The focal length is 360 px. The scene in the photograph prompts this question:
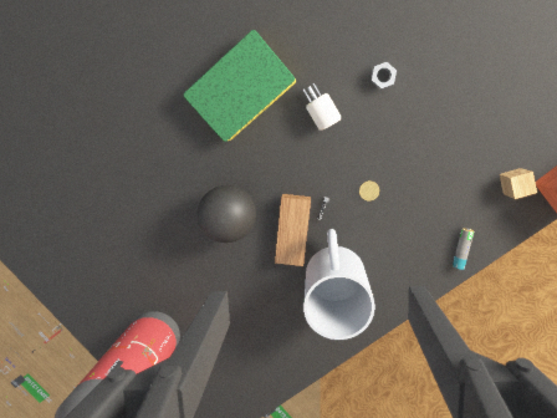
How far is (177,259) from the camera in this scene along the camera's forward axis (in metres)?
0.49

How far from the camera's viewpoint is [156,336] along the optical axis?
18.44 inches

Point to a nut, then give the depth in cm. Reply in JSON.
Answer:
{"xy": [391, 72], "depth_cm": 38.6}

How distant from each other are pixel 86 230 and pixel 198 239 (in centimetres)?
14.3

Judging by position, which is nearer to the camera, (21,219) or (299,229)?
(299,229)

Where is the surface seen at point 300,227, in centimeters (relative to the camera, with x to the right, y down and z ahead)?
(2.8, 2.0, 43.9)

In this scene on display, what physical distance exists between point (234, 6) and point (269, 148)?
165mm

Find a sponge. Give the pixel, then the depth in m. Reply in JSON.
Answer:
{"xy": [240, 86], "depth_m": 0.396}

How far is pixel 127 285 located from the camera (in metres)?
0.50

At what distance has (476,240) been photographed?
1.441 feet

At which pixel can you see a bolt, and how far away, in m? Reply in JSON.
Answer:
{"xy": [323, 205], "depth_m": 0.442}

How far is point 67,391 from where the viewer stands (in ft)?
5.30

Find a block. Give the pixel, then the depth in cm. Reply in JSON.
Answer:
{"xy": [292, 229], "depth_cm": 44.1}

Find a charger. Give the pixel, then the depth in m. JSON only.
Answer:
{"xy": [322, 110], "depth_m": 0.390}

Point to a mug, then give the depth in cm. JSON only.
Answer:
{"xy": [337, 296], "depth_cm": 47.4}

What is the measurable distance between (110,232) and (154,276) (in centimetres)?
8.0

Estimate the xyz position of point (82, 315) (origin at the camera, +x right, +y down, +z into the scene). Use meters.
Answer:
(-0.257, 0.138, 0.521)

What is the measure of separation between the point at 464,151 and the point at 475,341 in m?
0.56

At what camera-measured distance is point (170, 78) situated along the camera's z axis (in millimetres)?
427

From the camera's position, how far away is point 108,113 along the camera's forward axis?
44.6 centimetres

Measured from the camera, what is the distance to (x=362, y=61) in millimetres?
398
